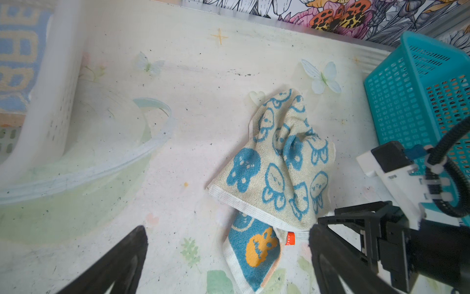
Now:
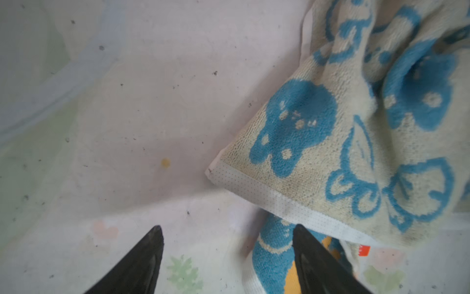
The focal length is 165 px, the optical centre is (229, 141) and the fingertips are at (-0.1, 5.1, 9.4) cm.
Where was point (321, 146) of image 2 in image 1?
[257, 175]
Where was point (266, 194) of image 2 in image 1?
[235, 200]
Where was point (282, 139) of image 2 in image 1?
[241, 173]
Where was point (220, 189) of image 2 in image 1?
[212, 199]
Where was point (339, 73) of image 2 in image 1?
[260, 146]
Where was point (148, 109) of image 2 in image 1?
[180, 158]
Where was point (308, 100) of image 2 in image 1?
[251, 156]
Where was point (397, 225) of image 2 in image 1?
[297, 217]
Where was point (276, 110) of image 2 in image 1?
[238, 160]
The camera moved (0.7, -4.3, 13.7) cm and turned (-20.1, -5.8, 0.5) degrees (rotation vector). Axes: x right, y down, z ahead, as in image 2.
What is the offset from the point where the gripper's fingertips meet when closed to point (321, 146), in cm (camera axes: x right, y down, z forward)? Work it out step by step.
Match in image 1: (257, 175)
Lens distortion: small
Corrected for the turn = (257, 175) rotated by (20.1, 5.8, -0.5) degrees = (274, 116)
Parallax in x = 274 - 321 = -47 px
Pixels from centre = 274 - 229 = 45 px
Depth = (focal length * move right - pixels from centre * move ahead) / parallax = (165 * 0.7 - 45 * 13.7) / (-47) = (115.5 - 616.5) / (-47) = -501 / (-47) = 10.7 cm
Right of the camera = (x - centre x) * depth / focal length = (321 - 229) * 10.7 / 165 = 6.0 cm
Down from the camera = (y - centre y) * depth / focal length = (146 - 141) * 10.7 / 165 = 0.3 cm
From the fingertips = (right, down, depth) - fingertips = (6.0, 0.3, 10.7) - (-0.1, 5.1, 9.4) = (6.1, -4.8, 1.3) cm
If I closed now, would that point be between the fingertips? no
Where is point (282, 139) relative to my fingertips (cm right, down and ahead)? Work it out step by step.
Match in image 1: (241, 173)
Lens distortion: small, but non-square pixels can throw off triangulation
Depth ≈ 11.5 cm
Right of the camera = (x - centre x) * depth / focal length = (282 - 229) * 11.5 / 165 = 3.7 cm
Down from the camera = (y - centre y) * depth / focal length = (139 - 141) * 11.5 / 165 = -0.1 cm
From the fingertips = (right, down, depth) - fingertips = (3.7, -0.1, 11.5) - (-0.1, 5.1, 9.4) = (3.8, -5.2, 2.1) cm
If I closed now, would that point be between the fingertips? no
